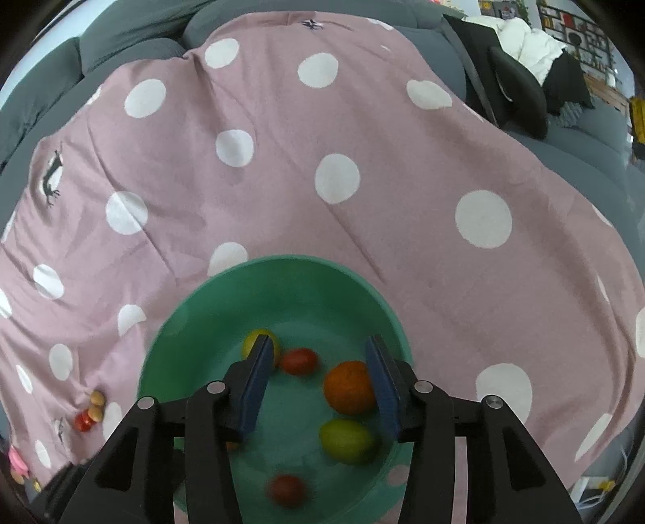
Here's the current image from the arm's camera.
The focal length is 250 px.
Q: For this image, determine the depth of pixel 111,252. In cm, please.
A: Close to 27.0 centimeters.
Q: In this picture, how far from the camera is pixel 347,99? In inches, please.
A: Somewhere near 11.1 inches.
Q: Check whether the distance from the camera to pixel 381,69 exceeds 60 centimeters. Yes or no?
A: No
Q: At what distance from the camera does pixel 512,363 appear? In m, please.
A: Roughly 0.169 meters from the viewpoint.
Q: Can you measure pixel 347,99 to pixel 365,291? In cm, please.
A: Roughly 28.5 centimeters.
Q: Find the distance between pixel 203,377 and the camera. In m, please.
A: Roughly 0.207 meters.
